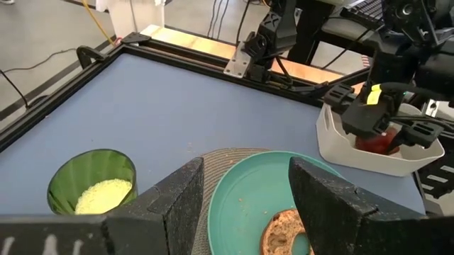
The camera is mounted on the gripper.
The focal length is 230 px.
[request] If this image were rotated 180 degrees, which side of the gripper would the brown bagel be on, right or left?
[reply] left
[request] Does dragging the green cup leftward take it away from the middle of the image?
[reply] yes
[request] To shift a zoomed-in viewing window from the green cup over to the brown bagel, would the window move right or left?
[reply] right
[request] After turning the picture upside down, would the green cup end up nearer the top edge than the brown bagel?
[reply] no
